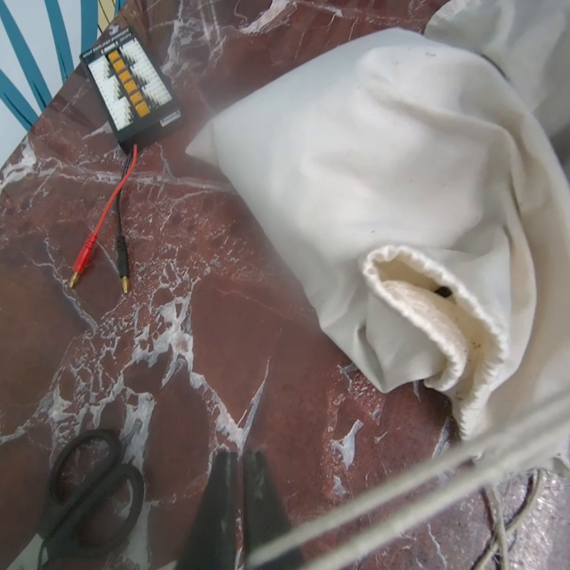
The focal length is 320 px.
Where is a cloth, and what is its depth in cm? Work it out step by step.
Position in the image: (388, 161)
Endpoints: (306, 63), (556, 390)
Apparent span = √((556 − 306)² + (390 − 63)²) = 412 px
Physical span ≈ 21.6 cm
Depth = focal length × physical span ÷ apparent span = 320 × 21.6 ÷ 412 = 16.8 cm
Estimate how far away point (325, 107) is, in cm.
17.9
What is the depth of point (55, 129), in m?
0.344
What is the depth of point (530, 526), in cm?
16.8
